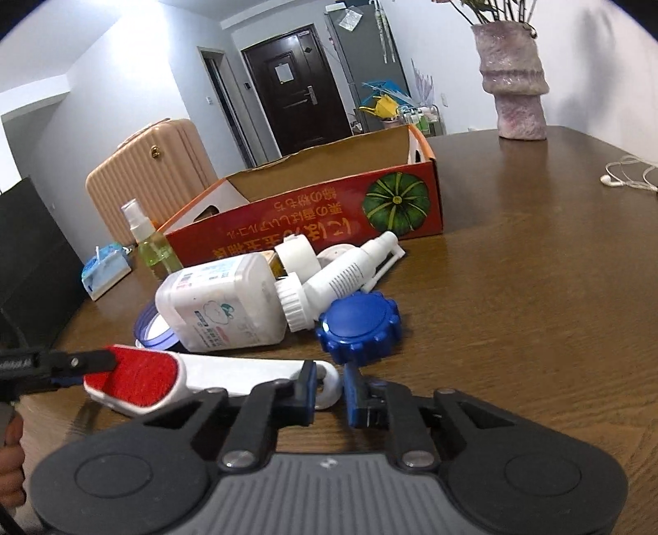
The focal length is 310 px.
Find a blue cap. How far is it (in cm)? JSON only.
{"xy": [360, 329], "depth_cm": 17.4}
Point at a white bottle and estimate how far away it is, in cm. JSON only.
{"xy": [353, 272], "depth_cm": 21.3}
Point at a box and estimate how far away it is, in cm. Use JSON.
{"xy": [350, 190], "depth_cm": 24.3}
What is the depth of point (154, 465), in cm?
4.7
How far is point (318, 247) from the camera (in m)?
0.287
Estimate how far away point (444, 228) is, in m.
0.263
